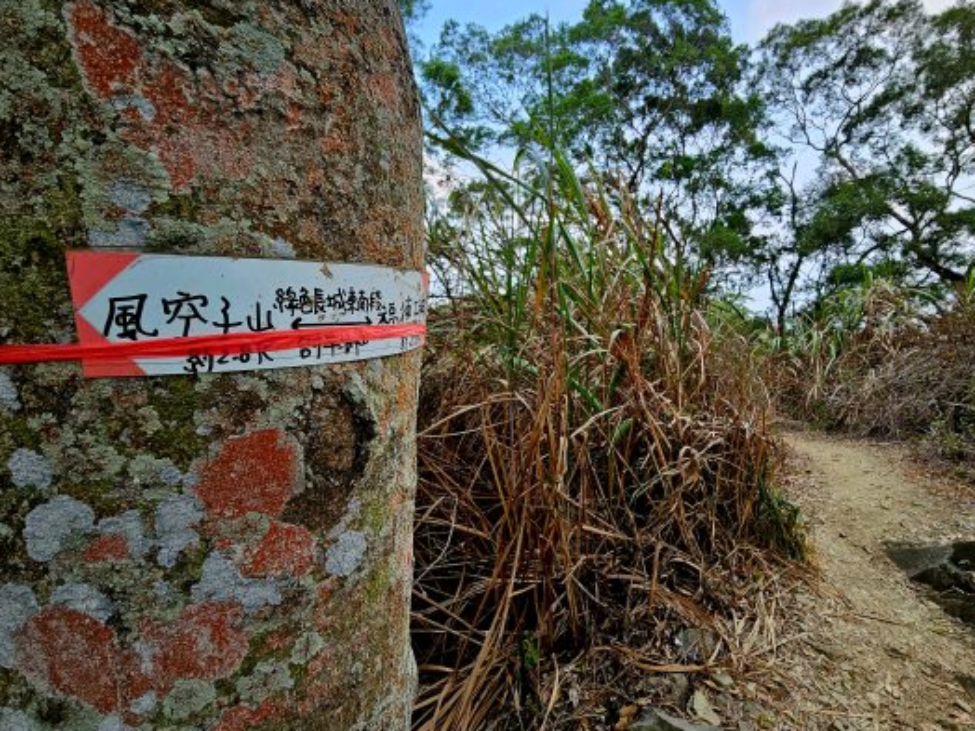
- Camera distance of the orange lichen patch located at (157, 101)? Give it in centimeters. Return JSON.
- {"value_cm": 42.9}
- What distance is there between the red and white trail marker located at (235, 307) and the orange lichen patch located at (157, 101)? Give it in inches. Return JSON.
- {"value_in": 5.7}
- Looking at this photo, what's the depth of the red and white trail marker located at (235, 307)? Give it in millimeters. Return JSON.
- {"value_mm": 447}
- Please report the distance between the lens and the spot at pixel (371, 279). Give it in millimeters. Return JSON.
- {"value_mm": 506}
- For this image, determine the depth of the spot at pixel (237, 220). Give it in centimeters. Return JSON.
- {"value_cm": 44.8}
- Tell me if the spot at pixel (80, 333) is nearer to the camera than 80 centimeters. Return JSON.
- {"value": true}
